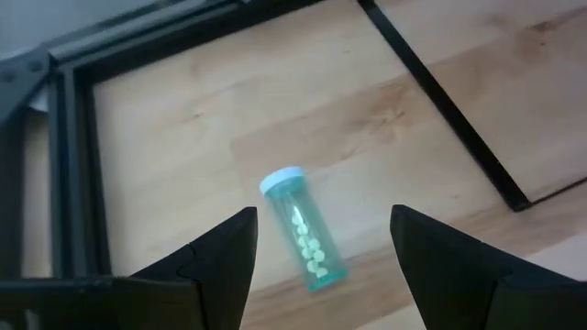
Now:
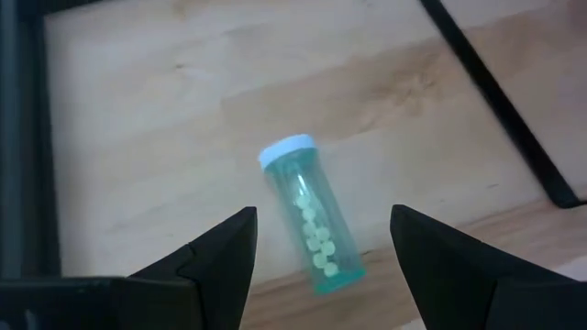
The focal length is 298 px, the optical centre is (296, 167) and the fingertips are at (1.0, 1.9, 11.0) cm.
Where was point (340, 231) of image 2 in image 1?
[327, 242]
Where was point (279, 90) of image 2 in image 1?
[275, 129]
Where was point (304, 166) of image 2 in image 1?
[295, 192]
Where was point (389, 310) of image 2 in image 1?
[372, 304]
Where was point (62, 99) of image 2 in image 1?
[108, 150]
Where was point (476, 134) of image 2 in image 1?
[440, 153]
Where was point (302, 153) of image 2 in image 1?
[292, 181]
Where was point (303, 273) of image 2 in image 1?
[299, 277]
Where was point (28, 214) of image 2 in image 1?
[89, 241]
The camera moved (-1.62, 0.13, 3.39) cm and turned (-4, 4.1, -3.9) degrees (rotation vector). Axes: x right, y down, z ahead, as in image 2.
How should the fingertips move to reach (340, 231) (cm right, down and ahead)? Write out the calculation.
Same point in image 1: (327, 242)
Lens distortion: small
Corrected for the turn = (327, 242) rotated by (4, -4.1, 3.9) degrees = (301, 221)
Shift in x = 301 - 340 = -39 px
Pixels from centre = 301 - 296 = 5 px
Depth = (focal length * move right - pixels from centre * move ahead) / shift = (298 * (-1.62) - 5 * 3.39) / (-39) = (-482.76 - 16.95) / (-39) = -499.71 / (-39) = 12.8 cm
Right of the camera = (x - centre x) * depth / focal length = (340 - 296) * 12.8 / 298 = 1.9 cm
Down from the camera = (y - centre y) * depth / focal length = (231 - 167) * 12.8 / 298 = 2.7 cm
Offset = (right, down, depth) - fingertips = (1.9, 2.7, 12.8) - (1.0, 1.9, 11.0) = (0.9, 0.8, 1.8) cm
Would the fingertips close on that exact spot? maybe
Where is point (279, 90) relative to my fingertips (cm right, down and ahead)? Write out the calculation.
Same point in image 1: (275, 129)
Lens distortion: small
Corrected for the turn = (275, 129) rotated by (4, -4.1, 3.9) degrees = (256, 105)
Shift in x = 256 - 279 = -23 px
Pixels from centre = 256 - 296 = -40 px
Depth = (focal length * move right - pixels from centre * move ahead) / shift = (298 * (-1.62) - (-40) * 3.39) / (-23) = (-482.76 - (-135.6)) / (-23) = -347.16 / (-23) = 15.1 cm
Right of the camera = (x - centre x) * depth / focal length = (279 - 296) * 15.1 / 298 = -0.9 cm
Down from the camera = (y - centre y) * depth / focal length = (90 - 167) * 15.1 / 298 = -3.9 cm
Offset = (right, down, depth) - fingertips = (-0.9, -3.9, 15.1) - (1.0, 1.9, 11.0) = (-1.9, -5.8, 4.1) cm
Would the fingertips close on that exact spot? no
